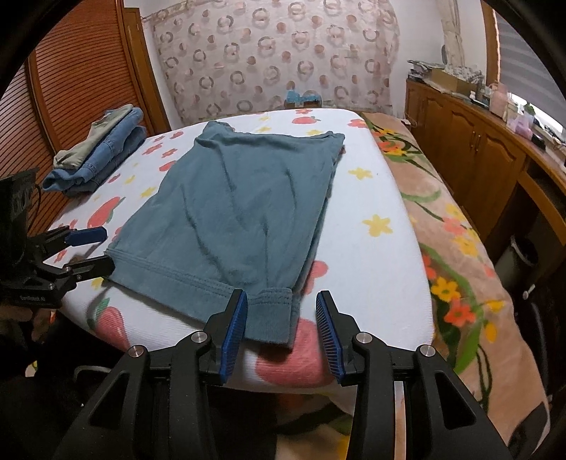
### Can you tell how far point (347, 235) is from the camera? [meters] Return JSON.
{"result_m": 0.172}

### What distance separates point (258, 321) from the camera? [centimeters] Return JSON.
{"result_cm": 11.8}

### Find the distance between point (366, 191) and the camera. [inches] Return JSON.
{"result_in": 8.2}

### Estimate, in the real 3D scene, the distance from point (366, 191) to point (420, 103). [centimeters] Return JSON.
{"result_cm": 185.0}

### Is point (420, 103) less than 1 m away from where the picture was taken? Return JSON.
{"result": false}

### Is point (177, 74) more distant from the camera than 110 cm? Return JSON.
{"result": true}

